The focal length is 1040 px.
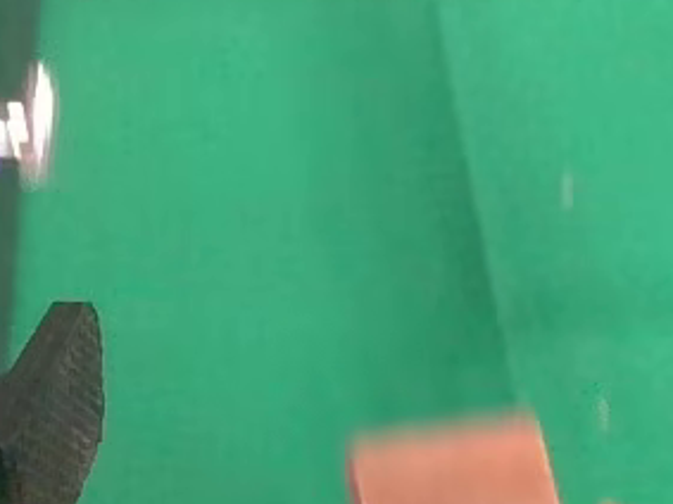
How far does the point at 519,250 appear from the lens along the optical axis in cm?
62.7

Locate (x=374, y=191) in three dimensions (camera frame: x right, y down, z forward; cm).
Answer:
(2.4, -3.8, 65.8)

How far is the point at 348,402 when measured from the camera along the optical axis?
58.3cm

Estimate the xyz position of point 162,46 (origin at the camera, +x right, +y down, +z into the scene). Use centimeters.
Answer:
(-12.0, -14.3, 73.1)

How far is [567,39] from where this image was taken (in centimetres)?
71.1

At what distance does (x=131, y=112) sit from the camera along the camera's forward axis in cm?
70.1

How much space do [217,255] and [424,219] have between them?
0.13 metres

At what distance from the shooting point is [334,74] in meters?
0.71

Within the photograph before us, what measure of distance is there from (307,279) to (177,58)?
0.657 feet

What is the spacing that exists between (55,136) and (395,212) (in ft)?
0.77

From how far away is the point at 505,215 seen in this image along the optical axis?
640mm

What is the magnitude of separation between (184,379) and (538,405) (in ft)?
0.66

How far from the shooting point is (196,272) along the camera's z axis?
2.091ft

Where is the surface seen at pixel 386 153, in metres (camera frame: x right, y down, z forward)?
(0.033, -0.063, 0.672)

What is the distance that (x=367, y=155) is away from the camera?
0.67m

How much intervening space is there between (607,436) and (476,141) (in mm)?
213

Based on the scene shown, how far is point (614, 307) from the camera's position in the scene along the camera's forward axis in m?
0.60

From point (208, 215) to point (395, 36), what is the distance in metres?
0.19
